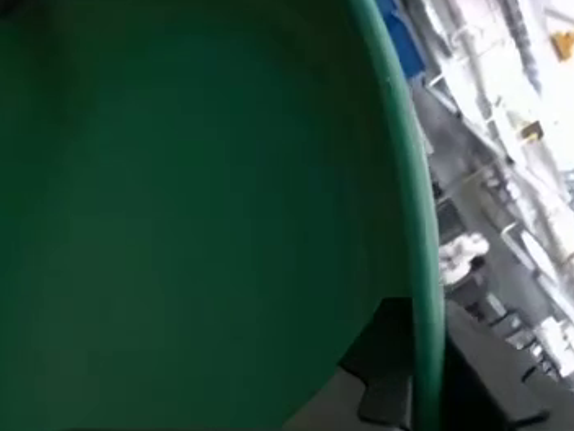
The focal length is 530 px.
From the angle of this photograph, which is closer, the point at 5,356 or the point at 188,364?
the point at 188,364

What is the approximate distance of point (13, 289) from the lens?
0.197 metres

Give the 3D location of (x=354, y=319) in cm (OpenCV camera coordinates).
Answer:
(1.7, 2.5, 12.6)

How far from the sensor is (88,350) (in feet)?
0.578

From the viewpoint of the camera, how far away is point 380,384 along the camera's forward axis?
66 millimetres

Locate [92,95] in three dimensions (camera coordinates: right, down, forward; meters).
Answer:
(-0.064, -0.040, 0.187)

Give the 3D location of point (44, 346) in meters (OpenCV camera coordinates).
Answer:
(-0.079, 0.044, 0.186)

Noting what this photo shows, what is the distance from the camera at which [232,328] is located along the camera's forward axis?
150 mm

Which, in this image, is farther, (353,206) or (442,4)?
(442,4)

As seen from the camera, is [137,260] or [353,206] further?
[137,260]

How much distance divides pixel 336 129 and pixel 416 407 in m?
0.074

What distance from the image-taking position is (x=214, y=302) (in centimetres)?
15.4

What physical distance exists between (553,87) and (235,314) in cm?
455.0

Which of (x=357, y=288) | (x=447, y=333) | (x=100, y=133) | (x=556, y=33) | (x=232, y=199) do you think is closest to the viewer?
(x=447, y=333)

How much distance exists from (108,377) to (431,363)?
123mm

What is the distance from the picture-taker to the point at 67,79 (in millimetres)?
192

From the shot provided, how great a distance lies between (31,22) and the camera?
0.196 meters

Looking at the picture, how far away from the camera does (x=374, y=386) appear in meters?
0.066

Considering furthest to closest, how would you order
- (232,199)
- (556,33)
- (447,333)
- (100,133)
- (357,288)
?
(556,33), (100,133), (232,199), (357,288), (447,333)

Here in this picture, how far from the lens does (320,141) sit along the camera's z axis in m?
0.134

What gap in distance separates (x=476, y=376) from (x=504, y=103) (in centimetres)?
452.4

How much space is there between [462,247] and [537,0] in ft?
6.722

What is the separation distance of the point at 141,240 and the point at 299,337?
0.064 meters
